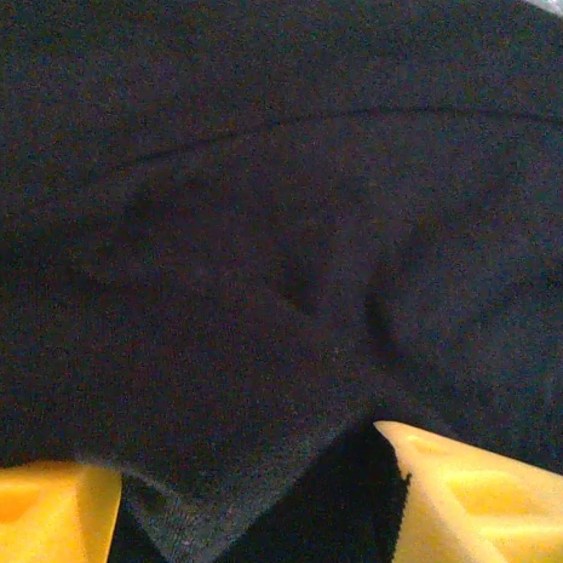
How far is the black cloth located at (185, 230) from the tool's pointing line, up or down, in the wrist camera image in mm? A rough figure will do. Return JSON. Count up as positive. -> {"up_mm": 35}
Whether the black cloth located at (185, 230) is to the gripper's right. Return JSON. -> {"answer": false}
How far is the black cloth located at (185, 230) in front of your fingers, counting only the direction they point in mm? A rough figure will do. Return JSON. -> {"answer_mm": 30}
